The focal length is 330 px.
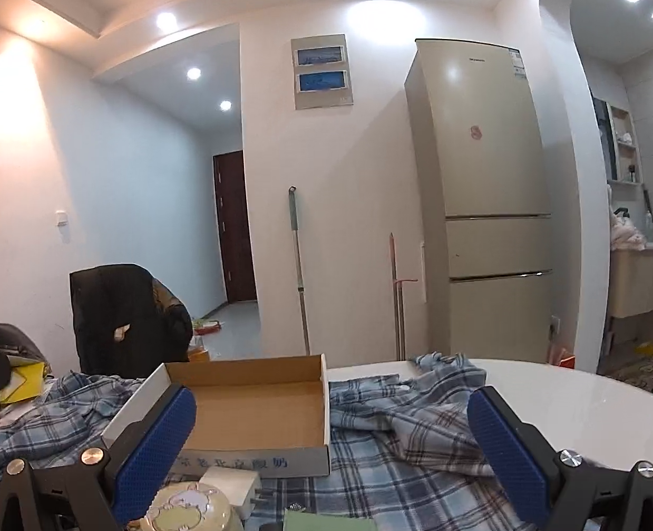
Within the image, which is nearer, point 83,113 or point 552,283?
point 552,283

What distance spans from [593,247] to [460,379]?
1517mm

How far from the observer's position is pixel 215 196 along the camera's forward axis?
4401 mm

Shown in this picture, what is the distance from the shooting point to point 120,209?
2.27 m

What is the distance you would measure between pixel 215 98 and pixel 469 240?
302.4 centimetres

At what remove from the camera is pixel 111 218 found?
7.036ft

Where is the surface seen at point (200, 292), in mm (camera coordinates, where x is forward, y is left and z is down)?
(3711, 1525, 312)

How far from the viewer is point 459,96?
1152 mm

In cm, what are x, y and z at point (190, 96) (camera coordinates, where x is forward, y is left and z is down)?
(279.0, 137.9, -176.1)

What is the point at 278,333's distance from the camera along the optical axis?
5.945ft

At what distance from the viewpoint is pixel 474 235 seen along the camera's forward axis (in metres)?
1.22

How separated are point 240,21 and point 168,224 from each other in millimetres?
2154

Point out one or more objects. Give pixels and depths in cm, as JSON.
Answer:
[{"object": "white adapter", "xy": [231, 485], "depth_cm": 21.6}]

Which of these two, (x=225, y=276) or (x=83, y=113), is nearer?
(x=83, y=113)

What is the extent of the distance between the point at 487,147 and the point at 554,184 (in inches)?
24.27

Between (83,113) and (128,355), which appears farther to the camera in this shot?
(83,113)

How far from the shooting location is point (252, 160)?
5.694 ft

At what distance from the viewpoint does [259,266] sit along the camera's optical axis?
1785 mm
